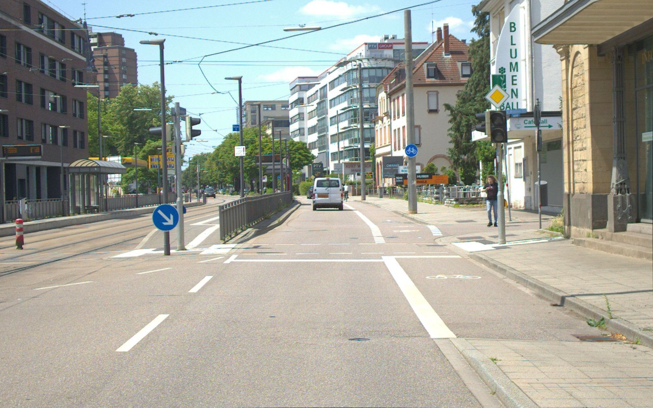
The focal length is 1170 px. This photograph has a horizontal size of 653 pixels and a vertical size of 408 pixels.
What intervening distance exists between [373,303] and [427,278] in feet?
15.1

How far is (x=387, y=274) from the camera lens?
67.7 feet

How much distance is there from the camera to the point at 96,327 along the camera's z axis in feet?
41.9

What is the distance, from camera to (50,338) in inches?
473

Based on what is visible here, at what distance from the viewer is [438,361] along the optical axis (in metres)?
10.1

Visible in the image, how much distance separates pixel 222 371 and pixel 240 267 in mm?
12594

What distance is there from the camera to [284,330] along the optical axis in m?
12.6

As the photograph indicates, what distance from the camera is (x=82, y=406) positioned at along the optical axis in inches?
317

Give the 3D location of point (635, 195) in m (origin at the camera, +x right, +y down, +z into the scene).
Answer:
(6.07, -0.09, 22.70)

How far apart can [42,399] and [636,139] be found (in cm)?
1673

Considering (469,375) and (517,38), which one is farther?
(517,38)

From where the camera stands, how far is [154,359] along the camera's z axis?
10252 mm

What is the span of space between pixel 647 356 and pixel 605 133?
14.0 metres

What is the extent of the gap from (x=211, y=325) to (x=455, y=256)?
1353 cm

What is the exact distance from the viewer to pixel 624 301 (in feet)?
48.4

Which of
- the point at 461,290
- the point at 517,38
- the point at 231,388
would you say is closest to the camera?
the point at 231,388

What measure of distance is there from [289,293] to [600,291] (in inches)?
174

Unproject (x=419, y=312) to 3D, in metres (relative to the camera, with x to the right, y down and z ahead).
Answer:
(1.17, 1.38, 14.33)

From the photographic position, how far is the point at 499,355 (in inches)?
412

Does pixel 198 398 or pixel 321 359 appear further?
pixel 321 359

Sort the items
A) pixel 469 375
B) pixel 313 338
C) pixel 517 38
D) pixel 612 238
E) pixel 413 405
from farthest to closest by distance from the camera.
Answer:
pixel 517 38 > pixel 612 238 > pixel 313 338 > pixel 469 375 > pixel 413 405

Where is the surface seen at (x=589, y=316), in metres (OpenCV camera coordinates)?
(3.12, 1.37, 13.74)

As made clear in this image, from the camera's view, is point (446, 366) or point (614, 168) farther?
point (614, 168)
